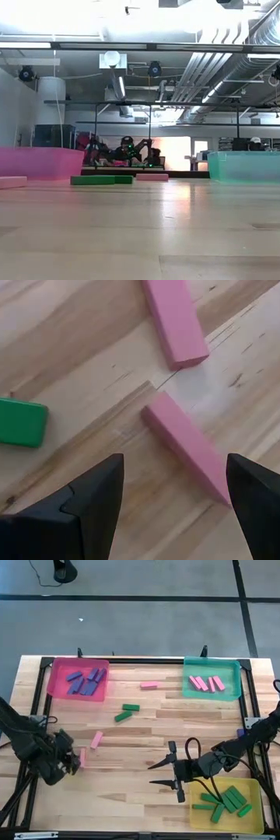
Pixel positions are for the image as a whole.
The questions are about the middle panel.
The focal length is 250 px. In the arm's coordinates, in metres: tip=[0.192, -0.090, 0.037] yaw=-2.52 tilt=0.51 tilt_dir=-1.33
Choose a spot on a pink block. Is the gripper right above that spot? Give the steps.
Pink block: pixel (186, 445)
Where the gripper would land: (154, 461)
Error right in the image: about 0.018 m
Error up in the image: about 0.011 m
Image right, in the arm's axes = (cos(yaw), sin(yaw)) = (cos(-2.52), sin(-2.52)) = (-0.813, -0.582)
Image up, in the arm's axes = (-sin(yaw), cos(yaw)) = (0.582, -0.813)
Move = error right * image right + error up * image up = 0.018 * (-0.813, -0.582) + 0.011 * (0.582, -0.813) = (-0.008, -0.019) m
New position = tip + move = (0.192, -0.090) + (-0.008, -0.019) = (0.184, -0.109) m
Distance to move = sqrt((-0.008)^2 + (-0.019)^2) = 0.021 m
Lined up (within 0.02 m)? 0.021 >= 0.02, so no
